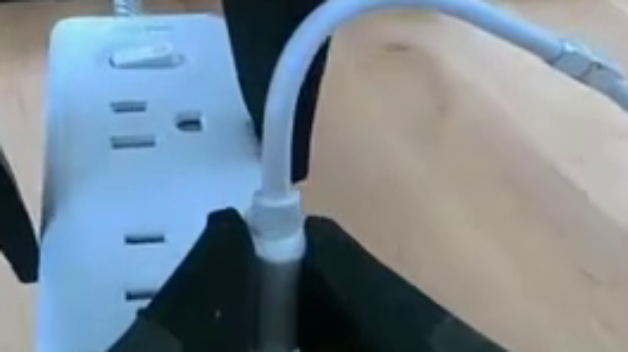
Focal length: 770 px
(1) i need the depth for the spot at [415, 93]
Tell me briefly.
Solution: 25.9 centimetres, roughly.
(2) Say the depth of the spot at [110, 224]. Answer in a sentence.
Solution: It's about 13.6 centimetres away.
(3) How far is the spot at [70, 265] located from the spot at [415, 93]? Tell me briefly.
Solution: About 15.4 centimetres apart.
(4) What's the straight distance from the spot at [515, 158] over to the spot at [110, 224]? Tell me briefly.
Solution: Straight line: 13.9 centimetres.
(5) checking depth order, the spot at [515, 267] or the spot at [507, 155] nearer the camera? Answer in a sentence.
Solution: It's the spot at [515, 267].
(6) What is the distance between the camera and the spot at [236, 239]? Tell me briefly.
Solution: Somewhere near 9.6 centimetres.
(7) Tell me the distance from the camera to the spot at [515, 158]. Tell me briefly.
Solution: Roughly 23.7 centimetres.
